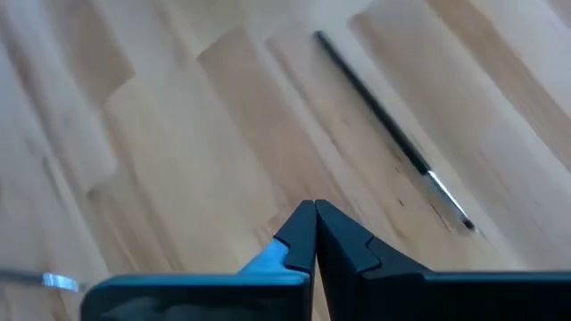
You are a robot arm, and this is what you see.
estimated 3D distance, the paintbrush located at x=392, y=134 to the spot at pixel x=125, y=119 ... 18 cm
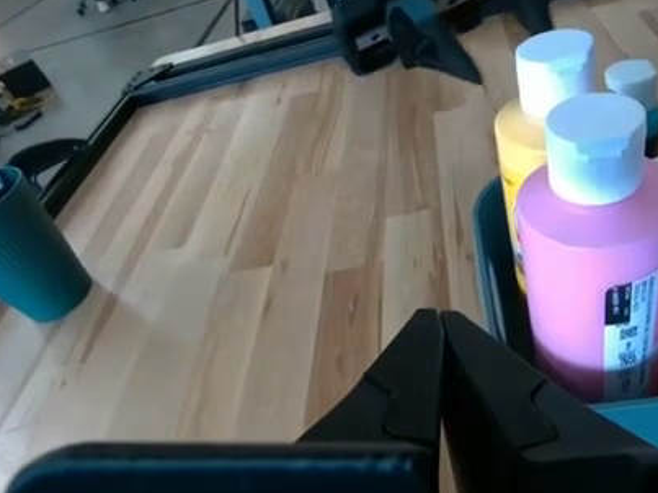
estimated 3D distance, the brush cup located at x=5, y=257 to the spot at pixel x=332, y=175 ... 26 cm
